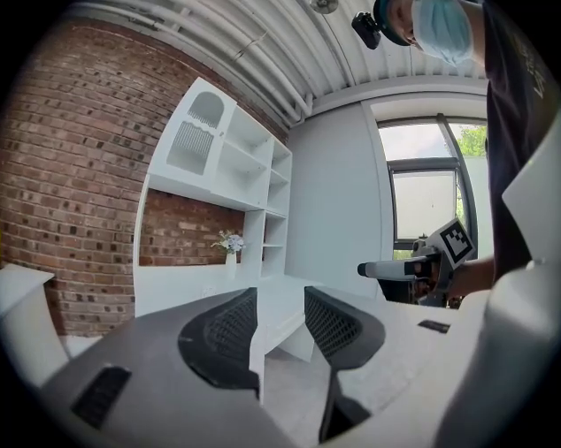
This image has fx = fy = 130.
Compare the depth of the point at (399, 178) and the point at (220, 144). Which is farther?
the point at (399, 178)
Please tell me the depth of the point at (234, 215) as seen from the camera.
1105 mm
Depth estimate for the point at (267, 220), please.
1293 mm
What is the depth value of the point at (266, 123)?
1422 mm
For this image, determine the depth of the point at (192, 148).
528 mm
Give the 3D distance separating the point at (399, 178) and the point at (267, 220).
1502 mm
